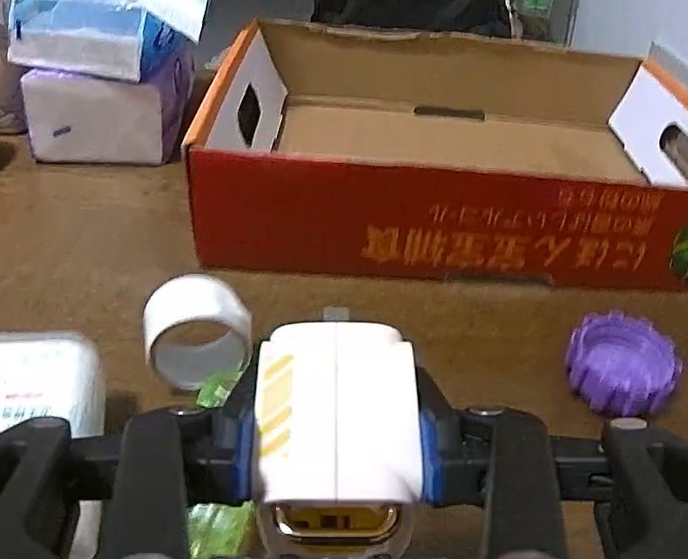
The actual distance between pixel (x=482, y=94) and pixel (x=598, y=100) is close to 10.4 centimetres.
The actual distance between pixel (x=524, y=494) and pixel (x=509, y=528) is close to 0.9 centimetres.
The actual distance between pixel (x=384, y=508) and pixel (x=255, y=475) is close to 2.3 centimetres.
In camera coordinates, pixel (x=482, y=94) has a depth of 51.9 centimetres.
Seen from the camera, pixel (x=255, y=475) lies at a depth of 10.9 centimetres.
When pixel (x=524, y=494) and pixel (x=384, y=508) are compared by camera distance, the farther is pixel (x=384, y=508).
